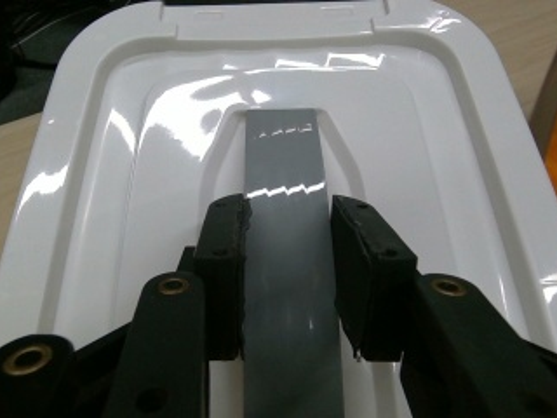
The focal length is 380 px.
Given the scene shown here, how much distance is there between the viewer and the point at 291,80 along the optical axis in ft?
0.462

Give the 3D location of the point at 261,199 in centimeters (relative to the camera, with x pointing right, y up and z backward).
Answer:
(-0.5, 0.3, -10.1)

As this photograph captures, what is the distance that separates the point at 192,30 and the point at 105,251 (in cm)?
9.3

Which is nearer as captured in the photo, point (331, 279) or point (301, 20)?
point (331, 279)

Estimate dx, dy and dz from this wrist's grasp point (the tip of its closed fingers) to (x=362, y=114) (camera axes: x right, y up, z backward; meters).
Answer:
(0.027, 0.041, -0.020)

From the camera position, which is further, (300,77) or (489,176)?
(300,77)

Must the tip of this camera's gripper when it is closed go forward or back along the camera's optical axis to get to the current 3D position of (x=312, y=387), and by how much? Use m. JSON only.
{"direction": "back", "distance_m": 0.031}

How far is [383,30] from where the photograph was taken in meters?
0.147

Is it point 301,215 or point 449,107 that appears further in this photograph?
point 449,107

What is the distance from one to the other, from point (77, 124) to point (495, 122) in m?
0.139

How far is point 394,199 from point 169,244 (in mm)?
69

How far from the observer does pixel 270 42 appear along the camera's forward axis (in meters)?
0.145

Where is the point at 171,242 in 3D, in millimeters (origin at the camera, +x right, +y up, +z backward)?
(-31, -10, -109)

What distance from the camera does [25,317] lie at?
0.093 m

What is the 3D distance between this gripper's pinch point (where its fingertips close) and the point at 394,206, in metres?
0.034

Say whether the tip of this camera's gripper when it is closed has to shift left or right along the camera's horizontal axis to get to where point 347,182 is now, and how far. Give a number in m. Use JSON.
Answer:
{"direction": "right", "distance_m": 0.019}

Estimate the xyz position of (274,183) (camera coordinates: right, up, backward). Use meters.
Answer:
(-0.001, 0.007, -0.104)

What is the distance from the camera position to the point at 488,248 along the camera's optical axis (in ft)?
0.371

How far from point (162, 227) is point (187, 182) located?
0.055 ft

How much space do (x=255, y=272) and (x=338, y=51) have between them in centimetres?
10.0

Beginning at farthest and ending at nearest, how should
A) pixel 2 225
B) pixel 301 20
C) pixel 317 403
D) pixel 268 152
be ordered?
pixel 2 225 > pixel 301 20 > pixel 268 152 > pixel 317 403

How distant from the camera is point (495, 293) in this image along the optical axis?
0.106 meters

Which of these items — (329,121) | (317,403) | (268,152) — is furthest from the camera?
(329,121)

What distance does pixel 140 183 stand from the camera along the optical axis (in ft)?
0.390

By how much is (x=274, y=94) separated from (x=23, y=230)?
9.1cm

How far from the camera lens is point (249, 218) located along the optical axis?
0.099 metres

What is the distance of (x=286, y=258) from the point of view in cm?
9.5
